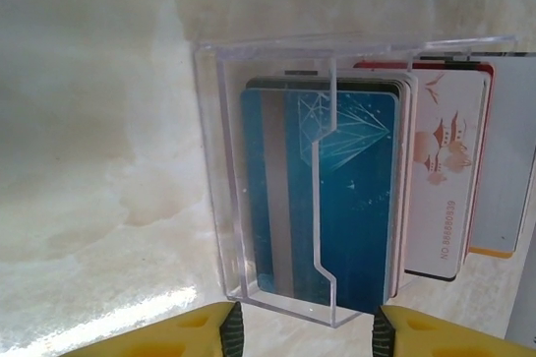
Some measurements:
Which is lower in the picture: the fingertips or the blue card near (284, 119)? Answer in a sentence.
The fingertips are lower in the picture.

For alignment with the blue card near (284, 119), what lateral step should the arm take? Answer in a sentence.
The lateral shift required before the jaws line up with the blue card is 0.008 meters left.

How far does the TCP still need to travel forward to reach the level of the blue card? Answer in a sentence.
The axial distance from the jaws to the blue card is 0.058 meters.

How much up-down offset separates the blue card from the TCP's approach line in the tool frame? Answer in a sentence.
In the tool frame, the up-or-down offset from the tool line to the blue card is 0.033 meters up.

